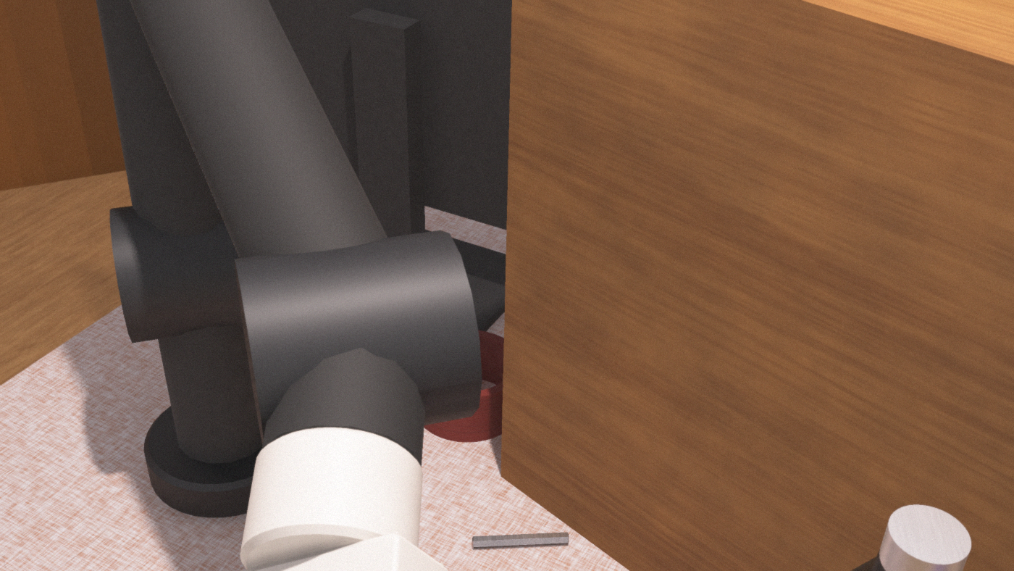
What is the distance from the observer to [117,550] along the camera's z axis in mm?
804

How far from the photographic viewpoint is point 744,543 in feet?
2.285

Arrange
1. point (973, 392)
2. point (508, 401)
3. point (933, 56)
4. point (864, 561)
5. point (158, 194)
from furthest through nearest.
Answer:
point (508, 401) → point (158, 194) → point (864, 561) → point (973, 392) → point (933, 56)

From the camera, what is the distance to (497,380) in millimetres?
966

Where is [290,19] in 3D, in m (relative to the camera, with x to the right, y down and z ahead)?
(-0.197, -0.241, 0.997)

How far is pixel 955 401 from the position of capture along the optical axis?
54.2cm

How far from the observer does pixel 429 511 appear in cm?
84.3

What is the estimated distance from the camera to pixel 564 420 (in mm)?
784

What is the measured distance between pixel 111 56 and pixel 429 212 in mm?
539

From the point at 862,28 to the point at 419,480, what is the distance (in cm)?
28.5

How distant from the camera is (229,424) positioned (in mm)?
814

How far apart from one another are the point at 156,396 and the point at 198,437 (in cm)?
14.9

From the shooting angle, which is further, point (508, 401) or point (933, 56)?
point (508, 401)

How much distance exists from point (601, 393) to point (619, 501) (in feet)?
0.286

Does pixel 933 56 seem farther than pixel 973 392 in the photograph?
No

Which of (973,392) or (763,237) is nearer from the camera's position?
(973,392)

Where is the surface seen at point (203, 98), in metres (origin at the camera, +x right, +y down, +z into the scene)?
(-0.157, -0.097, 0.571)

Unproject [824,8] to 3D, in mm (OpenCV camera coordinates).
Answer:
(147, -128, 510)

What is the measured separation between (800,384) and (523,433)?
27.1 centimetres

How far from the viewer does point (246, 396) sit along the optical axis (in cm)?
81.1

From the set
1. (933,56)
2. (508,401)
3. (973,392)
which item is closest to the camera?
(933,56)

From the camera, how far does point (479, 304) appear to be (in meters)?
1.054

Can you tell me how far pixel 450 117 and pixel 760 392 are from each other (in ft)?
1.434
